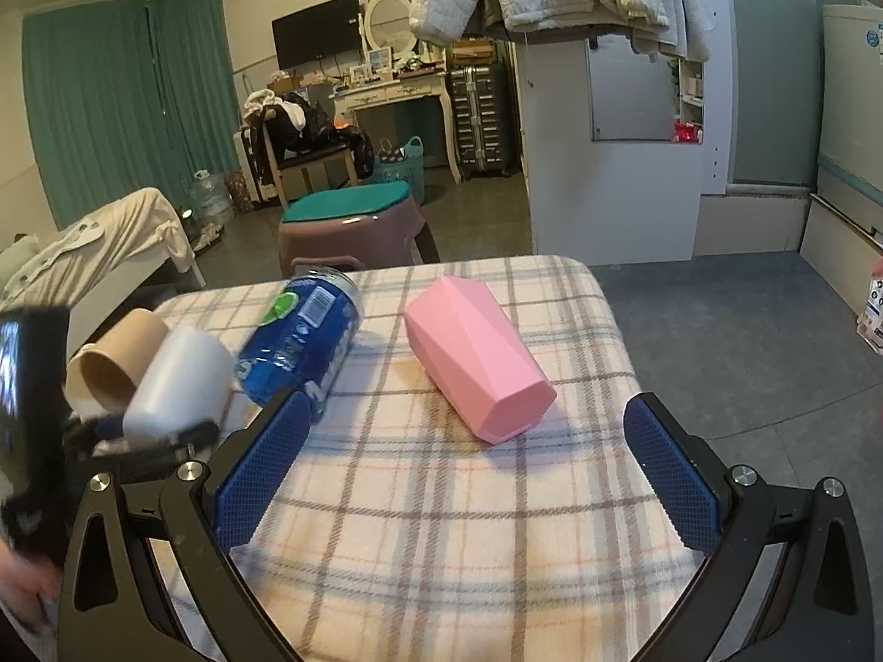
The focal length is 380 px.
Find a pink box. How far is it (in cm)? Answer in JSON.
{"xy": [463, 340], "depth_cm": 21.1}
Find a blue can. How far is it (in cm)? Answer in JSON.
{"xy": [300, 342], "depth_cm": 22.4}
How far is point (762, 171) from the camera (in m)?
1.069
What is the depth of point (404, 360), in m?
0.281
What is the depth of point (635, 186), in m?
1.116
